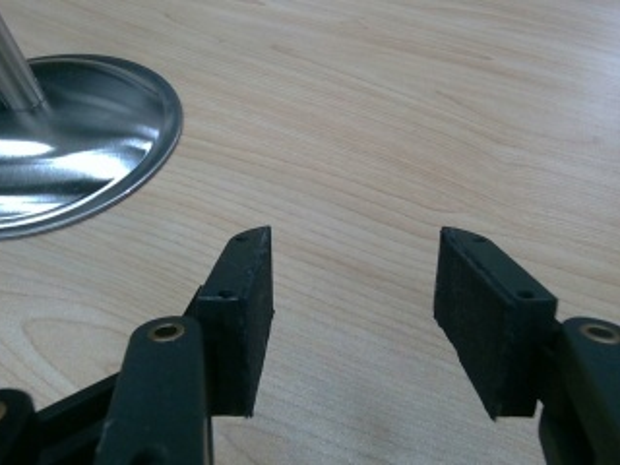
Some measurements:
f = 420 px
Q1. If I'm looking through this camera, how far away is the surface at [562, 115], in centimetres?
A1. Estimated at 25.0 centimetres.

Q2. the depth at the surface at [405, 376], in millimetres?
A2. About 153 millimetres.

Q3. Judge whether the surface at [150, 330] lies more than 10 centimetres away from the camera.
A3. No.

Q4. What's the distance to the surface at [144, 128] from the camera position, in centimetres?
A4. I'd say 22.3 centimetres.

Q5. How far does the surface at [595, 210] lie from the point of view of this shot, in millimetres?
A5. The depth is 205 millimetres.

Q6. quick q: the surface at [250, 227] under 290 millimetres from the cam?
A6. Yes.

